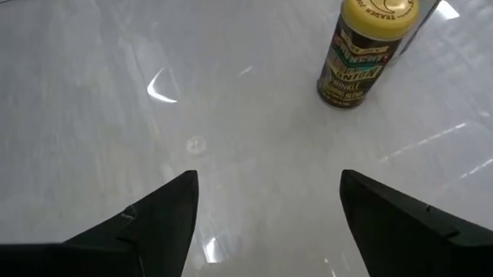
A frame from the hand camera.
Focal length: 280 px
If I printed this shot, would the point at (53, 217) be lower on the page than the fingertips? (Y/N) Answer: Y
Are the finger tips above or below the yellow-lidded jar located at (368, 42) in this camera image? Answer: below
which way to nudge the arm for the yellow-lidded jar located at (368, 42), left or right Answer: right
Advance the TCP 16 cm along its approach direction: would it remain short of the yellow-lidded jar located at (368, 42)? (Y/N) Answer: N
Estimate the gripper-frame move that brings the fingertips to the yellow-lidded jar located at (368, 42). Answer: 7.0 cm right, then 5.0 cm up, then 10.6 cm forward
